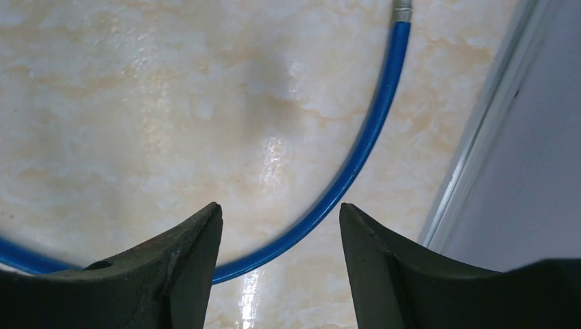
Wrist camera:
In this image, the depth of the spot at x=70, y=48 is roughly 18 cm.
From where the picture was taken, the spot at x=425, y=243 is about 29 cm away.
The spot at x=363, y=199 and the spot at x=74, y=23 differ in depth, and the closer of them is the spot at x=74, y=23.
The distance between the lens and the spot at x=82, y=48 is 18 cm.
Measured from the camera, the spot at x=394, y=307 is 8 cm away.
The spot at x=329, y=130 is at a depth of 23 cm.
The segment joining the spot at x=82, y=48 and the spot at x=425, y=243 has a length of 32 cm.
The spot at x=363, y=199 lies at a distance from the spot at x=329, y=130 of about 7 cm.
